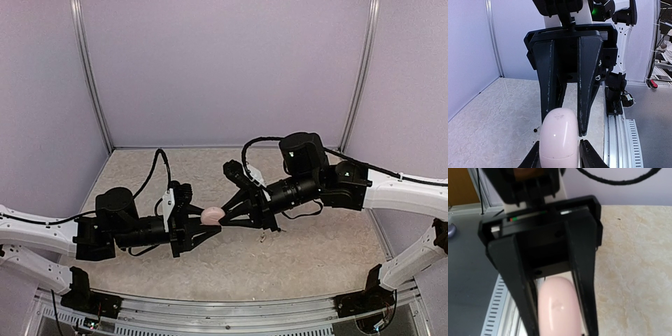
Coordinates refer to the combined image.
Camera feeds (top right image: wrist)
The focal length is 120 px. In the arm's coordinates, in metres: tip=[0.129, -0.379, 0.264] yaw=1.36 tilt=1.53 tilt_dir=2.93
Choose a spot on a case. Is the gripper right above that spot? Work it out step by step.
Case: pixel (559, 140)
Spot straight below the gripper: (561, 145)
Offset right in the picture: about 0.000 m
Offset up in the picture: about -0.016 m (as if seen from straight overhead; perspective puts the point's pixel above the landing spot)
Picture right, in the arm's axes = (cos(yaw), sin(yaw)) = (cos(1.36), sin(1.36)) = (0.209, 0.978)
Picture up, in the arm's axes = (-sin(yaw), cos(yaw)) = (-0.978, 0.209)
Move = offset right * picture right + offset up * picture up = 0.000 * (0.209, 0.978) + (-0.016) * (-0.978, 0.209) = (0.016, -0.003) m
Target = tip + move = (0.129, -0.379) + (0.016, -0.003) = (0.145, -0.382) m
Length of the move = sqrt(0.016^2 + (-0.003)^2) = 0.016 m
Lined up (within 0.02 m)? 0.016 < 0.02, so yes
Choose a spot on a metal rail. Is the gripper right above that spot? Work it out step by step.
Metal rail: pixel (619, 140)
Spot straight below the gripper: (561, 145)
Offset right in the picture: about 0.179 m
Offset up in the picture: about 0.158 m
Picture right, in the arm's axes = (cos(yaw), sin(yaw)) = (cos(1.36), sin(1.36)) = (0.209, 0.978)
Picture up, in the arm's axes = (-sin(yaw), cos(yaw)) = (-0.978, 0.209)
Move = offset right * picture right + offset up * picture up = 0.179 * (0.209, 0.978) + 0.158 * (-0.978, 0.209) = (-0.117, 0.208) m
Target = tip + move = (0.129, -0.379) + (-0.117, 0.208) = (0.012, -0.171) m
Length of the move = sqrt((-0.117)^2 + 0.208^2) = 0.239 m
Lined up (within 0.02 m)? 0.239 >= 0.02, so no
